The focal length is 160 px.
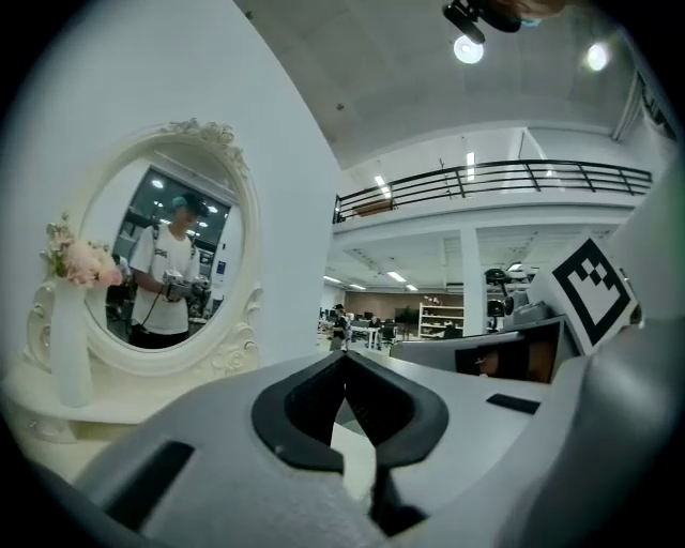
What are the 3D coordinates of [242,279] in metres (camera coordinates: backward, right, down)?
(-0.432, -0.293, 0.025)

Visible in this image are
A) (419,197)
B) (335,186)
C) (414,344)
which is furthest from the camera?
(419,197)

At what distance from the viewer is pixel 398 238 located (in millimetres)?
2506

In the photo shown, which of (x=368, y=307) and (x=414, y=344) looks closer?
(x=414, y=344)

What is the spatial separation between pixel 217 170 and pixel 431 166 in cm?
488.2

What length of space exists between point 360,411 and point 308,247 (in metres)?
0.67

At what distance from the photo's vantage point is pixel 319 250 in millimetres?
769

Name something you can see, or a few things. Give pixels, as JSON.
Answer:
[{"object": "mirror", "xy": [171, 262]}]

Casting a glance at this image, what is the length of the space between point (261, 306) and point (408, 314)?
5.76 m

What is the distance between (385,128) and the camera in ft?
9.13

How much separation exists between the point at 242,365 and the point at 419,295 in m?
5.95

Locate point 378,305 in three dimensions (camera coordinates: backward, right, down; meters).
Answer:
(-5.720, 1.319, 1.245)

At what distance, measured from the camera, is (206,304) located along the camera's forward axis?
0.36 m

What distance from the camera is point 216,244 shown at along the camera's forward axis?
397 millimetres

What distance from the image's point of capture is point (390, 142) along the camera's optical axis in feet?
9.83

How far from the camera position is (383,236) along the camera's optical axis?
102.00 inches

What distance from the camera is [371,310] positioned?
18.694 ft

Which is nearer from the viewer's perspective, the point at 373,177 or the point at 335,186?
the point at 335,186
